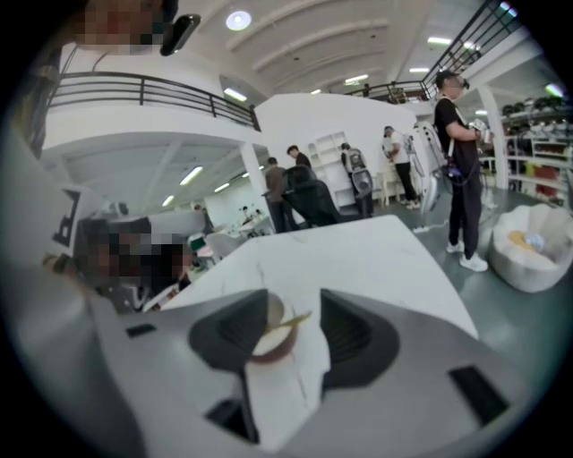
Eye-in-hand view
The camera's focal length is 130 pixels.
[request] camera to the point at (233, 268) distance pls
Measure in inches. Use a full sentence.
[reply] The z-distance from the camera to the point at (233, 268) is 17.9 in.
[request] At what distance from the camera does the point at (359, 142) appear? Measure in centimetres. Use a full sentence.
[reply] The camera is separated from the point at (359, 142) by 253.2 cm.
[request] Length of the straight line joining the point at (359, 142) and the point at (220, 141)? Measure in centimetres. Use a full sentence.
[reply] The real-world distance between the point at (359, 142) and the point at (220, 141) is approximately 297.9 cm.
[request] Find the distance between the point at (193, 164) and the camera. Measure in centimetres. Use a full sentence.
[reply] The distance between the lens and the point at (193, 164) is 308.8 cm.
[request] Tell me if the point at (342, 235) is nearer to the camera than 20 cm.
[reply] no
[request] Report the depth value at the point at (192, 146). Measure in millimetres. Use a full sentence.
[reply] Relative to the camera, the point at (192, 146) sits at a depth of 2295 mm.
